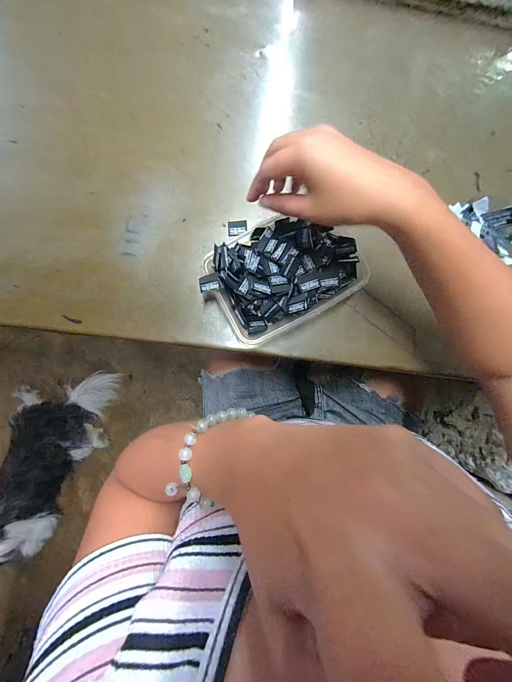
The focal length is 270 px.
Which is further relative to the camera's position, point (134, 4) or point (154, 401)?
point (154, 401)

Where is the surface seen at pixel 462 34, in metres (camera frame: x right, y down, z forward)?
(0.275, -0.409, 0.359)

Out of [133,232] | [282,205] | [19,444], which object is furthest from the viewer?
[19,444]

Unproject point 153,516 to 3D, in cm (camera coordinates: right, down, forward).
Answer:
(-8.5, 14.5, 22.3)

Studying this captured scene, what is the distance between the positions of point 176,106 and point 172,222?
0.504 feet

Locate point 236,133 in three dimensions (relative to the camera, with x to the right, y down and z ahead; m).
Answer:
(-0.025, -0.269, 0.349)

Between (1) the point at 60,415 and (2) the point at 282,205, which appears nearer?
(2) the point at 282,205

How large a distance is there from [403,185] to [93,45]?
446 millimetres

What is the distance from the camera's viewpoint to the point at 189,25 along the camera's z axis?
0.351 metres

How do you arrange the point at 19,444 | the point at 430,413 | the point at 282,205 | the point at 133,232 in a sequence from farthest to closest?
the point at 19,444 > the point at 430,413 > the point at 133,232 > the point at 282,205

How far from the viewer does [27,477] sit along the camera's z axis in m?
0.958

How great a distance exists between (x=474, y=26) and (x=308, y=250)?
0.402 metres

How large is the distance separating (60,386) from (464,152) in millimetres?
1311

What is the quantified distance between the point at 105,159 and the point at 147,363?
80.2cm

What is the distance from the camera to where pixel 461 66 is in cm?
35.5

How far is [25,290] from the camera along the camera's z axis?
1.095 ft

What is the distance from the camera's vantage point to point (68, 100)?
343 mm

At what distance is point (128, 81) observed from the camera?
35.1 centimetres

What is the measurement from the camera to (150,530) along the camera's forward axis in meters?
0.215

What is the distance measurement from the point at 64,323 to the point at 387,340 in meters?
0.404

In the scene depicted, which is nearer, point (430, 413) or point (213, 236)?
point (213, 236)

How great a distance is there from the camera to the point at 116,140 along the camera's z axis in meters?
0.348

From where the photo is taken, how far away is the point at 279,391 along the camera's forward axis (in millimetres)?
488
